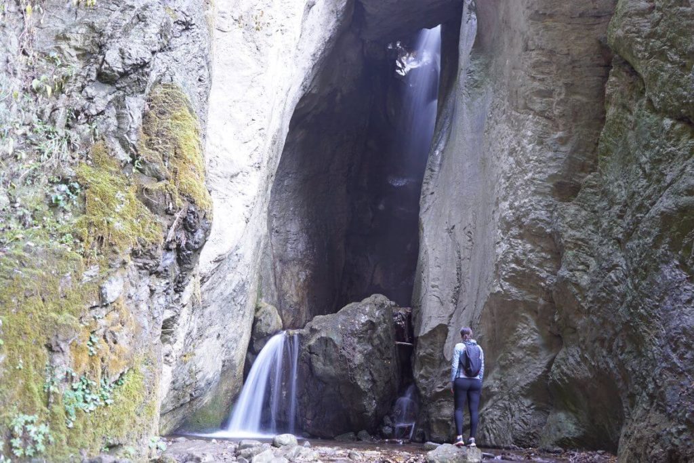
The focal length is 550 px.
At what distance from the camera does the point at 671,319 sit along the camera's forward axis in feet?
19.0

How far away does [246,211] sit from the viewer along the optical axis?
380 inches

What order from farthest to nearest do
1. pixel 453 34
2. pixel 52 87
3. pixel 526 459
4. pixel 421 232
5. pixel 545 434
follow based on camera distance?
pixel 453 34 > pixel 421 232 > pixel 545 434 > pixel 526 459 > pixel 52 87

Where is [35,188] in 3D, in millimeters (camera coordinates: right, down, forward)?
(-2930, -402, 5199)

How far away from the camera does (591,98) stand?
920 cm

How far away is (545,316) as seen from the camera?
923 centimetres

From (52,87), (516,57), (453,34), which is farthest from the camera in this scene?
(453,34)

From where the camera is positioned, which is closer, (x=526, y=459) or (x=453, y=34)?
(x=526, y=459)

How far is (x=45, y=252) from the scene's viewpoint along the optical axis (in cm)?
485

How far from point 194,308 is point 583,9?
7971 mm

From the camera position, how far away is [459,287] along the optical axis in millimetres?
11930

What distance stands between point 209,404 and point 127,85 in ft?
21.2

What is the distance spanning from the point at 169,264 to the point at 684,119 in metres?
5.86

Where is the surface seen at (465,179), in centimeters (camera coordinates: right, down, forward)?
(267, -117, 1239)

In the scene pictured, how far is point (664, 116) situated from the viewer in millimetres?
6430

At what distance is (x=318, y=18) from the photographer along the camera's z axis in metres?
13.4

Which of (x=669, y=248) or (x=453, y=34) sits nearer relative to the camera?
(x=669, y=248)

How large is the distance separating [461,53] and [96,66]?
399 inches

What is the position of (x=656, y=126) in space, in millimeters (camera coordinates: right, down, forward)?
(3685, -1251, 6582)

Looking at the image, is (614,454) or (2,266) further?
(614,454)

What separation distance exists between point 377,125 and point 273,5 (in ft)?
30.0

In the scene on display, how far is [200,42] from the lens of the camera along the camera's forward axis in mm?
7828

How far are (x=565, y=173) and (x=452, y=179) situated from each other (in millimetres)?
3998
